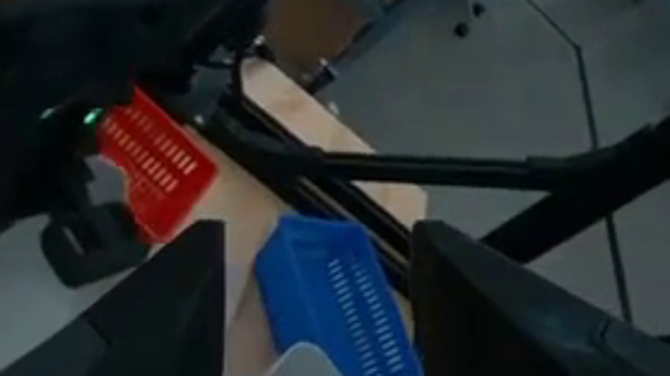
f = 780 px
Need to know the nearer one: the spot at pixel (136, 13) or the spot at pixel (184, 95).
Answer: The spot at pixel (136, 13).
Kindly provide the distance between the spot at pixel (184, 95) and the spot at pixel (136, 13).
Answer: Around 42 cm.
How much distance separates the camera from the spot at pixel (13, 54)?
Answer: Around 28 cm.
